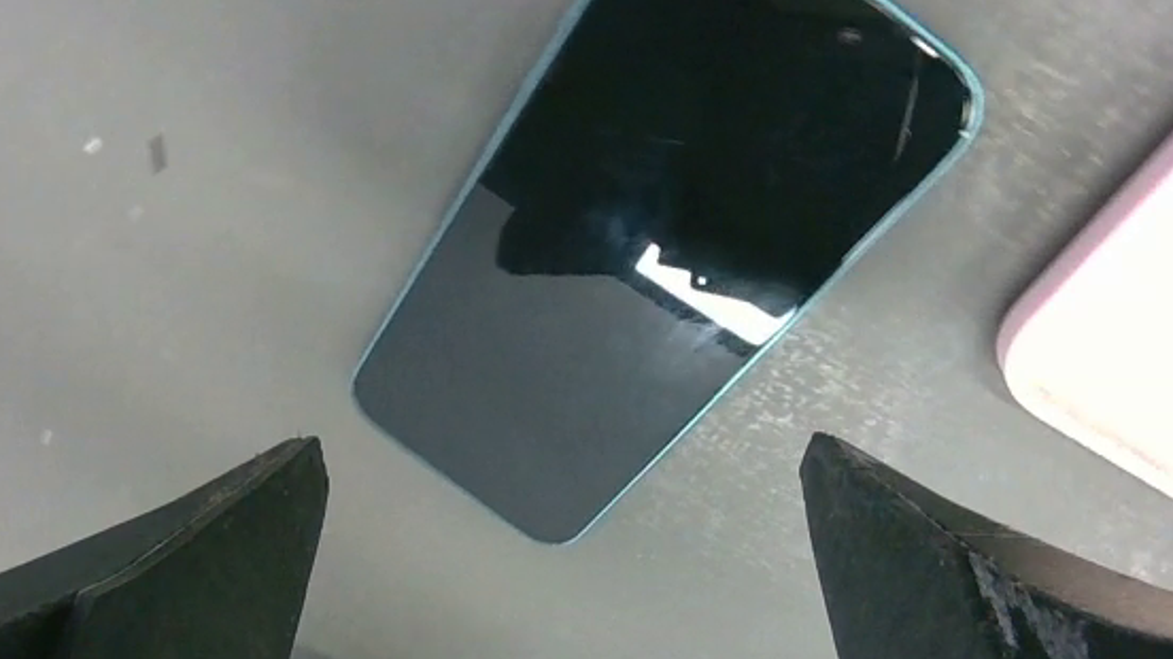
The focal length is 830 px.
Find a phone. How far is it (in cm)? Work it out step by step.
Position in the image: (729, 109)
Edges: (508, 113), (782, 332)
Size in pixels = sqrt((782 - 508)**2 + (332 - 113)**2) = 351 px
Actual size ~ 7.2 cm
Distance = focal length * actual size / size in pixels = 830 * 7.2 / 351 = 17.0 cm
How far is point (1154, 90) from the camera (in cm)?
14.2
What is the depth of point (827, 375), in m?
0.182
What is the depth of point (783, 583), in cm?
21.2
